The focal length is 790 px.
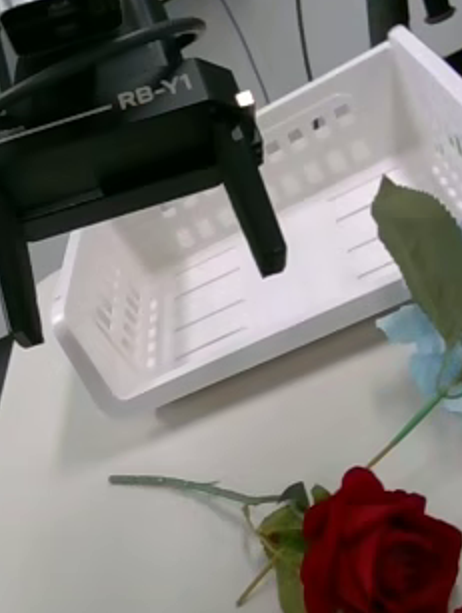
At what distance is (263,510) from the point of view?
53.7 centimetres

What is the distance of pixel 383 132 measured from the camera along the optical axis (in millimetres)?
805

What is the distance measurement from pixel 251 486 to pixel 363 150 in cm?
39.9

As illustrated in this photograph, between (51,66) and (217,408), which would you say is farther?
(217,408)

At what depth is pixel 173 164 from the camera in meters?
0.32

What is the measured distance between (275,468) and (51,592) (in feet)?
0.62

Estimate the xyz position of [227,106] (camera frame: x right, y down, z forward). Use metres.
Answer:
(-0.002, -0.076, 0.305)

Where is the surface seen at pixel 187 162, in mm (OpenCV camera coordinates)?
(-18, -59, 324)

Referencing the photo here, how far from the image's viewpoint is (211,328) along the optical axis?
28.65 inches

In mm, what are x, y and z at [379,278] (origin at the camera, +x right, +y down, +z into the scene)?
(120, -23, 670)

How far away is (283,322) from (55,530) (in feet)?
0.81

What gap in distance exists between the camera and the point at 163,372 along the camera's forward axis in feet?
2.32

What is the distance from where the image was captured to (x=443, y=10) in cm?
112.6

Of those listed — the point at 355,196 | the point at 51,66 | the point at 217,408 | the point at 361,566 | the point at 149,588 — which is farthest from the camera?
the point at 355,196

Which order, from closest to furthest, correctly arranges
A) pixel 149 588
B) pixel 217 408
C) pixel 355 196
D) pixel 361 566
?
pixel 361 566 → pixel 149 588 → pixel 217 408 → pixel 355 196

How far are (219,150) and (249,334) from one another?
0.39 metres

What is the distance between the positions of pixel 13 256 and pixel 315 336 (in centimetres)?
35.2

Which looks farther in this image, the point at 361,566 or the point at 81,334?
the point at 81,334

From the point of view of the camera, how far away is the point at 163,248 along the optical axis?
2.819ft

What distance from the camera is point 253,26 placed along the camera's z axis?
2.26 meters

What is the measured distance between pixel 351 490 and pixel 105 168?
0.22 m

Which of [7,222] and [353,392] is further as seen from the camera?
[353,392]

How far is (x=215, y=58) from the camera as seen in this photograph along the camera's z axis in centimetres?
229.4
